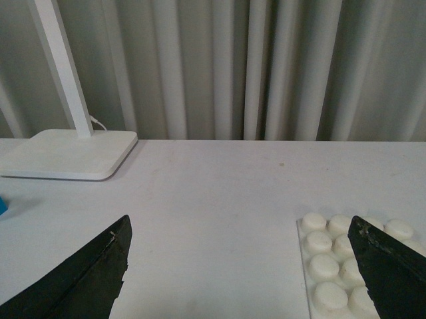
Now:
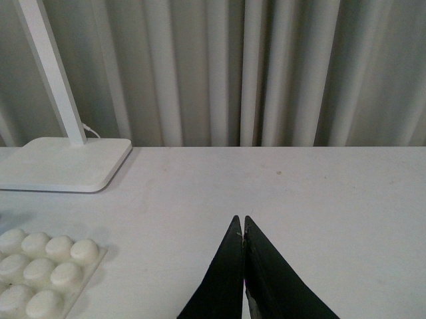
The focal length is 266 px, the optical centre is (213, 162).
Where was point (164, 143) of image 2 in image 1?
[168, 136]
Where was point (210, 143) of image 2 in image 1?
[214, 137]
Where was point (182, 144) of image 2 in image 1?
[186, 137]
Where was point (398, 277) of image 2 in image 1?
hidden
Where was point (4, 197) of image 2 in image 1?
[14, 184]
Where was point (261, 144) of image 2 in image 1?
[264, 138]
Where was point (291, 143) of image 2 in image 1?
[294, 138]
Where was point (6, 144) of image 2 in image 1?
[14, 136]
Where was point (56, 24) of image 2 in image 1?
[67, 19]
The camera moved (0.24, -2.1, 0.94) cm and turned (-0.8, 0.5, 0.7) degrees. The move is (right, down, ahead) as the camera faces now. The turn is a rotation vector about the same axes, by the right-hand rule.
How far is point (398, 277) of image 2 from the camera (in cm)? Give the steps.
In image 1: hidden, so can't triangulate
Depth: about 27.9 cm
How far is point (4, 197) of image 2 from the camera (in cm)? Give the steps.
In image 1: (14, 184)
Lens distortion: small
Without the rotation = (14, 184) rotated by (0.8, -0.5, -0.7) degrees = (11, 183)
Parallax in y = 183 - 197 = -14 px
Pixels from centre = 183 - 162 = 21 px
Depth = (focal length * move down - pixels from centre * move ahead) / parallax = (266 * (-2.1) - 21 * 0.94) / (-14) = (-558.6 - 19.74) / (-14) = -578.34 / (-14) = 41.3 cm
